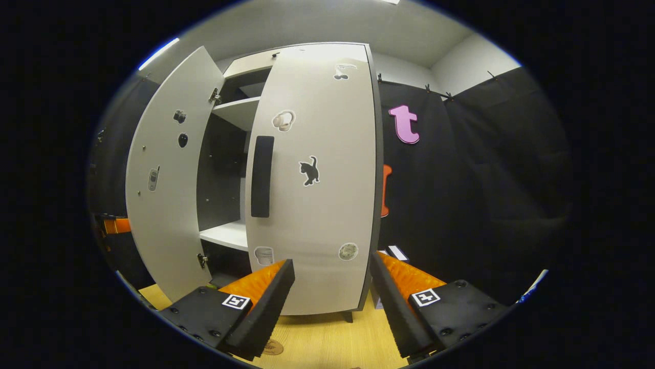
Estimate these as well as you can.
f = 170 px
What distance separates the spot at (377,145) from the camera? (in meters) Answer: About 0.346 meters.
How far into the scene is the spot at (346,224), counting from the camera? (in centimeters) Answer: About 34.3 centimeters.
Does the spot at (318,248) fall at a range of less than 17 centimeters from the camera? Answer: No.
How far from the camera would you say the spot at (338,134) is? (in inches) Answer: About 13.5 inches.
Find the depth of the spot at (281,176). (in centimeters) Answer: About 34.2 centimeters.
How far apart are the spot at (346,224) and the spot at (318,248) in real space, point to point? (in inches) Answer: About 3.6 inches.
